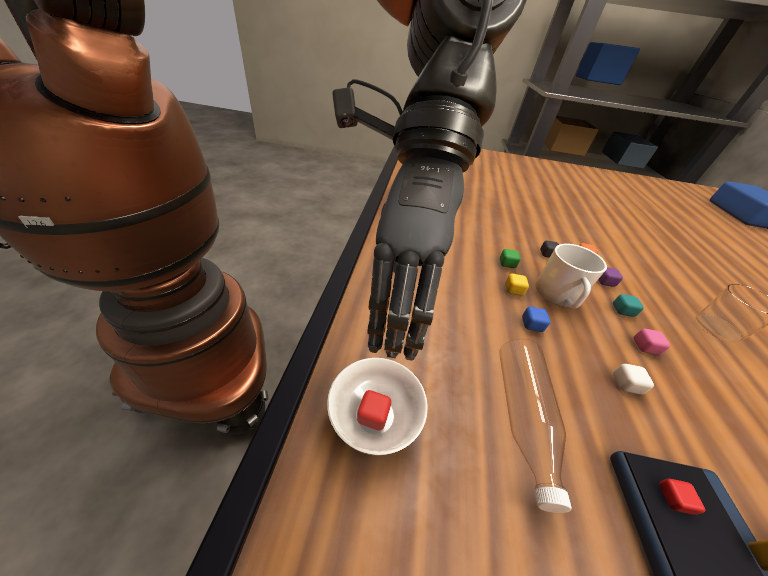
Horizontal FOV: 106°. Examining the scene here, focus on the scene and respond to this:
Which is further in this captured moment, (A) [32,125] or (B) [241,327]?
(B) [241,327]

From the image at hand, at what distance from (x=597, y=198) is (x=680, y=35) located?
2.66 meters

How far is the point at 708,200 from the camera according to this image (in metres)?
1.25

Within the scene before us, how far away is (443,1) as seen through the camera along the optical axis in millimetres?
178

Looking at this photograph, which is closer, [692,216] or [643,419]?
[643,419]

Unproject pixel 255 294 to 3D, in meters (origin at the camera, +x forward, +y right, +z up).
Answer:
(1.658, -0.728, -0.037)

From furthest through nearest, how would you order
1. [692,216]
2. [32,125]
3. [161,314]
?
[692,216], [161,314], [32,125]

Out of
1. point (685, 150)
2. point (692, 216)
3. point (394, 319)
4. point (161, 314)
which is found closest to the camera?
point (394, 319)

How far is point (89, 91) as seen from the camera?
0.44 meters

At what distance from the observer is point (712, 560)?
0.31 metres

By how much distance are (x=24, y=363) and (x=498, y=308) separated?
1.87 metres

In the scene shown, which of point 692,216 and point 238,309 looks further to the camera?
point 692,216

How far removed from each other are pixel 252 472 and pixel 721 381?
788 millimetres

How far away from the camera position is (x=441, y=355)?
0.51 metres

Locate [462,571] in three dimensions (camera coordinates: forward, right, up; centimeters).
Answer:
(30.6, 8.2, -29.6)

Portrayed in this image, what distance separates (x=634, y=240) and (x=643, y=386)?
638 mm

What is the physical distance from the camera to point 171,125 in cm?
56.8

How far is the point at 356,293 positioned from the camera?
597 mm

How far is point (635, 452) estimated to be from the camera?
0.42 meters

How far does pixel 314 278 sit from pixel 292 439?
58.44 inches

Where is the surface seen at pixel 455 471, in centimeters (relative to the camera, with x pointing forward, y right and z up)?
(37.5, 9.2, -23.5)

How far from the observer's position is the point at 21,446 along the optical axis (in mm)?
1012

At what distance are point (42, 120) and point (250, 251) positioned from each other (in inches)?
61.21
